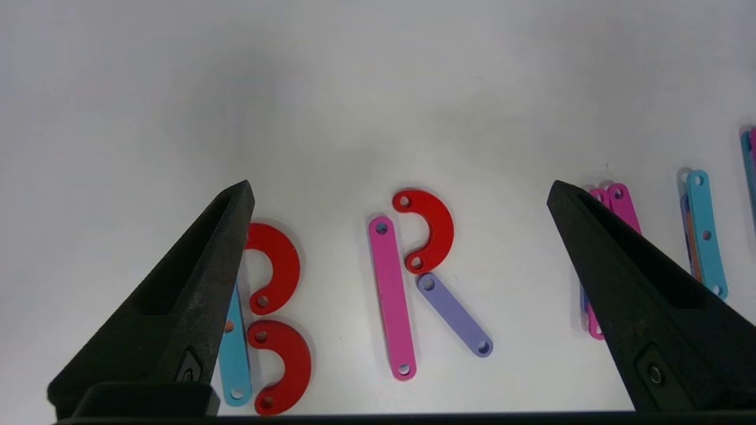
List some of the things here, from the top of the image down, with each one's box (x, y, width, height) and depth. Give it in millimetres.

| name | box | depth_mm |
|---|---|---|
| light blue plastic strip | [741, 132, 15, 93] | 359 |
| light blue plastic strip | [686, 170, 42, 129] | 345 |
| magenta plastic strip | [607, 183, 34, 51] | 328 |
| magenta plastic strip | [583, 188, 28, 153] | 327 |
| red curved plastic piece | [392, 189, 62, 85] | 308 |
| magenta plastic strip | [369, 216, 47, 165] | 299 |
| red curved plastic piece | [245, 223, 55, 92] | 290 |
| purple plastic strip | [417, 273, 76, 85] | 311 |
| light blue plastic strip | [219, 286, 33, 120] | 279 |
| red curved plastic piece | [247, 320, 64, 96] | 289 |

